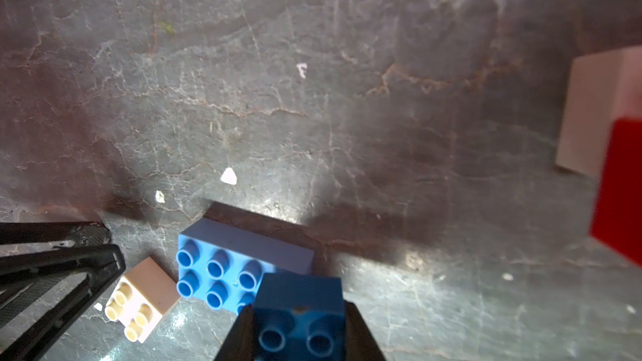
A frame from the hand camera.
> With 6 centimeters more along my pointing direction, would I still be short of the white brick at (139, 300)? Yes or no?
no
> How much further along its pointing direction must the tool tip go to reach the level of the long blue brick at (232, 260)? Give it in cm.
About 2.6 centimeters along the axis.
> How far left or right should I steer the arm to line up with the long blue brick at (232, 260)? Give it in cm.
2.8 centimeters left or so.
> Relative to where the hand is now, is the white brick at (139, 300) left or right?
I'm going with left.
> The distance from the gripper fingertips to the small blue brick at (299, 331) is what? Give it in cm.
0.8 centimeters.
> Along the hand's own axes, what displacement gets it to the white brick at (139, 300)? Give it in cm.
It's 8.7 centimeters left, 3.4 centimeters down and 3.6 centimeters forward in the gripper's frame.
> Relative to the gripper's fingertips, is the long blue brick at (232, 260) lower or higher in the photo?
In the photo, the long blue brick at (232, 260) appears higher than the gripper's fingertips.
